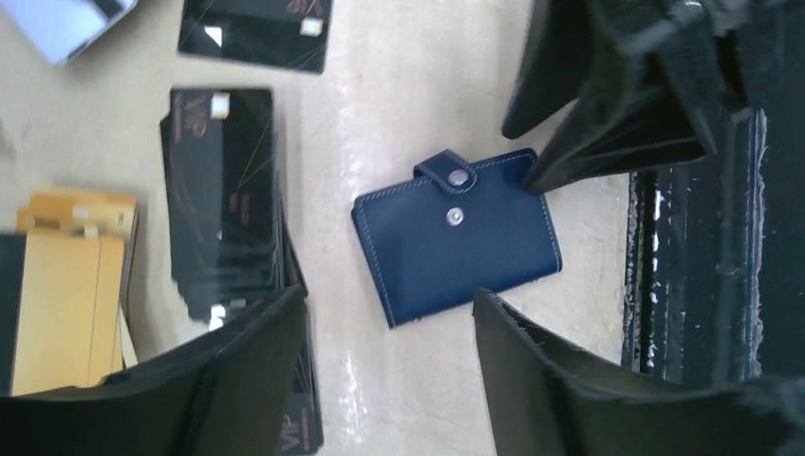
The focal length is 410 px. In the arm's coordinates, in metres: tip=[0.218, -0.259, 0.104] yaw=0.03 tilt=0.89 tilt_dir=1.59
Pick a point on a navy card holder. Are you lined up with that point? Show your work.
Navy card holder: pixel (454, 228)
Where the gripper would land if it went straight down: (390, 282)
Error right in the picture ≈ 0.035 m
Error up in the picture ≈ 0.030 m
Picture right, in the arm's axes = (cos(yaw), sin(yaw)) = (cos(0.03), sin(0.03)) = (1.000, 0.030)
Picture up, in the arm's axes = (-sin(yaw), cos(yaw)) = (-0.030, 1.000)
Move = error right · picture right + error up · picture up = 0.035 · (1.000, 0.030) + 0.030 · (-0.030, 1.000) = (0.034, 0.031) m
Target = tip + move = (0.218, -0.259) + (0.034, 0.031) = (0.252, -0.228) m
Distance to move = √(0.034² + 0.031²) = 0.046 m
Lined up (within 0.02 m)? 0.046 ≥ 0.02, so no
